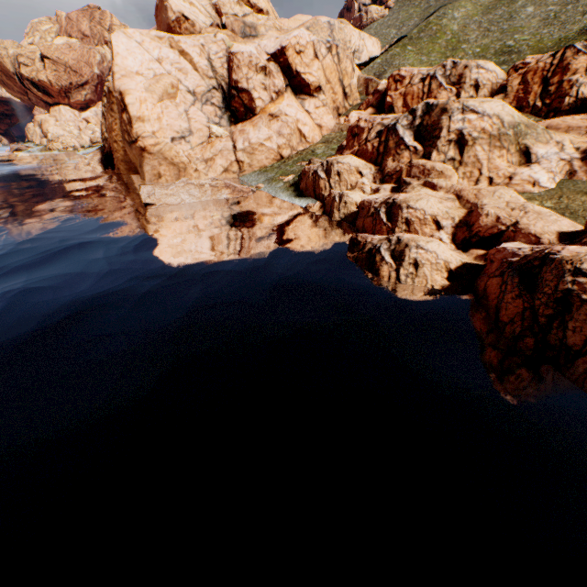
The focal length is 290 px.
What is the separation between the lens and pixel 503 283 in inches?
532

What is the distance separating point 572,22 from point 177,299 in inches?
3629

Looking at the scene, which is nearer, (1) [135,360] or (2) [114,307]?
(1) [135,360]

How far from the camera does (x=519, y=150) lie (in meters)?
24.3

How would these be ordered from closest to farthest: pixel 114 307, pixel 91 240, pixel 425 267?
pixel 114 307 → pixel 425 267 → pixel 91 240

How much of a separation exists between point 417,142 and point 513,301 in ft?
66.4

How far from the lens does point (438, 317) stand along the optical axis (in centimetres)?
1424

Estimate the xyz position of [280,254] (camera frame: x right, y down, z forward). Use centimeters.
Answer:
(-95, -277, 2088)

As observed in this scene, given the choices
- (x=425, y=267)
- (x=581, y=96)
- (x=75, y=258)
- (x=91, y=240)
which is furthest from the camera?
(x=581, y=96)

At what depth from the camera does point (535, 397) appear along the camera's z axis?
10.2 meters

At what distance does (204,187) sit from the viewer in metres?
34.2

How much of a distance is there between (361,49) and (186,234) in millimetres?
77466

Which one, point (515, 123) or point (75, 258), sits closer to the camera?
point (75, 258)

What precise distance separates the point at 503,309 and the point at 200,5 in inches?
3254

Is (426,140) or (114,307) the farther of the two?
(426,140)

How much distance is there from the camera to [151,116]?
44.4 meters

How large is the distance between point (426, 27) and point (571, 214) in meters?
79.9

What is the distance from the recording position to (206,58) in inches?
1949

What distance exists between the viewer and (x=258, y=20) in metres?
58.4

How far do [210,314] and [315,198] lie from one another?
21.5 m

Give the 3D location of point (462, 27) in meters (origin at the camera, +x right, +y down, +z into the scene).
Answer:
(39.89, -62.59, 69.19)

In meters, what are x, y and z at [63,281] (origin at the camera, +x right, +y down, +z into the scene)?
(-13.93, -0.75, 17.80)

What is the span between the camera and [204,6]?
61688 millimetres
